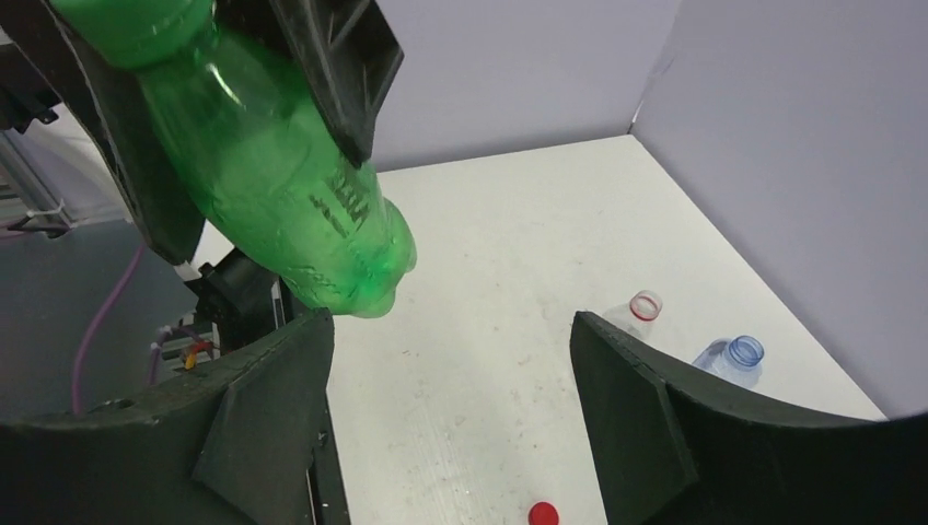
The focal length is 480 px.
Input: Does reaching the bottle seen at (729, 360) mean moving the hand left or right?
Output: In the photo, the bottle seen at (729, 360) is found to the right of the gripper.
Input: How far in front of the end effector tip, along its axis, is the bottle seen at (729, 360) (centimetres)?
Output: Ignoring sideways offset, the bottle seen at (729, 360) is ahead of the fingertips along the gripper's pointing direction by 14.8 cm.
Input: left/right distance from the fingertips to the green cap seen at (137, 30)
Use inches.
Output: Measured left/right from the fingertips, the green cap seen at (137, 30) sits 2.7 in left.
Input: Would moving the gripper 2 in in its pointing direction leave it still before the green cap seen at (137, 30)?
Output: No
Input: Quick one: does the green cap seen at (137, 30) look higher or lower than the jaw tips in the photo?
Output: In the photo, the green cap seen at (137, 30) appears higher than the jaw tips.
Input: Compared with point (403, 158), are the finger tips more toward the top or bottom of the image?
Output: The finger tips are nearer the bottom of the image than point (403, 158).
